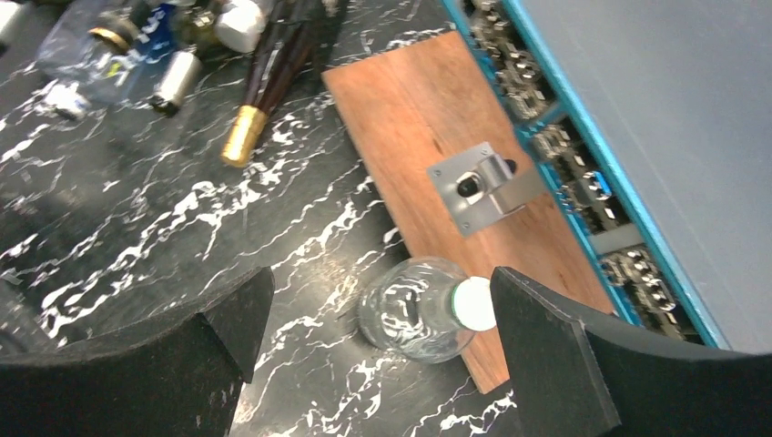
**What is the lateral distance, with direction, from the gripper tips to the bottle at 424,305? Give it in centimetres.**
Should be 3.2 centimetres right.

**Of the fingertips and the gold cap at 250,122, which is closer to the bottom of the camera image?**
The fingertips are nearer the bottom of the camera image than the gold cap at 250,122.

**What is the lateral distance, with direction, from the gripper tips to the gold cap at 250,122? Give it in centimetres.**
Should be 14.3 centimetres left.

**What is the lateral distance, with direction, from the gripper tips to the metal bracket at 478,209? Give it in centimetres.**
Should be 12.1 centimetres right.

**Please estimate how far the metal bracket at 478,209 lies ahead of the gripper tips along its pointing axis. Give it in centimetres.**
24.9 centimetres ahead.

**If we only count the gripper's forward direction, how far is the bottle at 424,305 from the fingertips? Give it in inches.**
The bottle at 424,305 is 2.5 inches ahead.

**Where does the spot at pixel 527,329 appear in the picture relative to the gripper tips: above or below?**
In the picture, the spot at pixel 527,329 is below the gripper tips.

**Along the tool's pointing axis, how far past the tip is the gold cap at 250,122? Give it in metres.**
The gold cap at 250,122 is 0.282 metres ahead.

